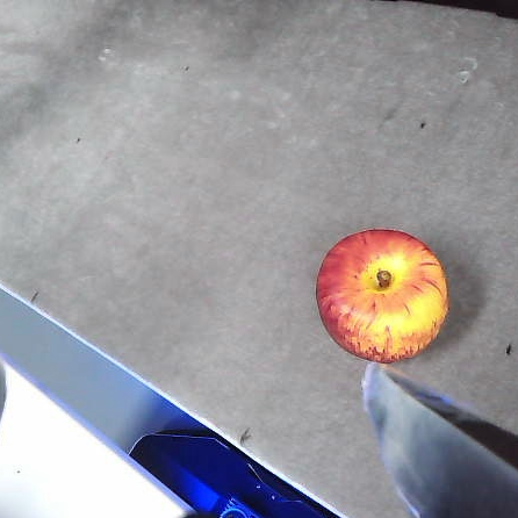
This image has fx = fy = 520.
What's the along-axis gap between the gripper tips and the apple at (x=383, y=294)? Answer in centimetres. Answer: 13.8
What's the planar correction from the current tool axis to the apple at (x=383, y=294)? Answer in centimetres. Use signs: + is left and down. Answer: [-10.3, 3.6]
